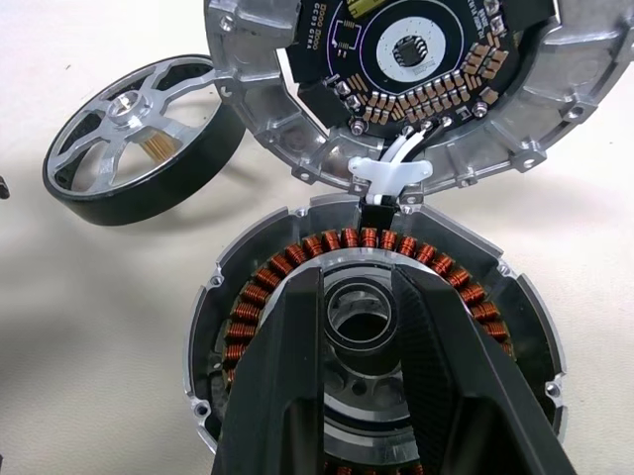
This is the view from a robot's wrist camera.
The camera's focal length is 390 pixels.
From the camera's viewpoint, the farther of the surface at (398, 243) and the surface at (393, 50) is the surface at (398, 243).
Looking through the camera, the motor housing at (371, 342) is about 9.9 cm away.
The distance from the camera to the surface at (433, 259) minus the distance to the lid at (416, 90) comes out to 2.3 cm.
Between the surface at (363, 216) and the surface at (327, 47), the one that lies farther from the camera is the surface at (363, 216).
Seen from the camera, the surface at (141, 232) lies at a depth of 15.6 cm.
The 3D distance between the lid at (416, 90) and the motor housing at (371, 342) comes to 6.5 cm.
